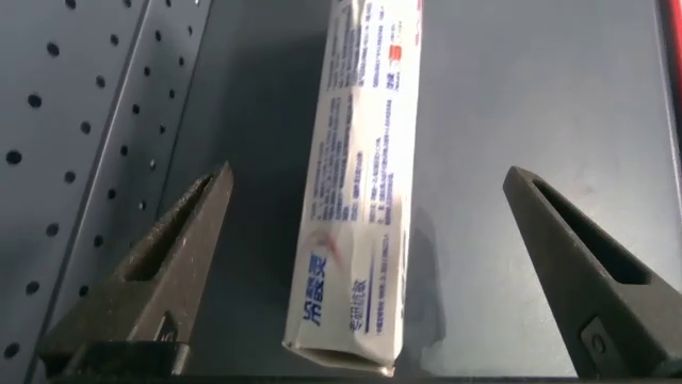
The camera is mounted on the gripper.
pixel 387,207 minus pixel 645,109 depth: -5.1 cm
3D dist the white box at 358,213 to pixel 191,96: 16.5 cm
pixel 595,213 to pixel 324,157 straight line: 13.8 cm
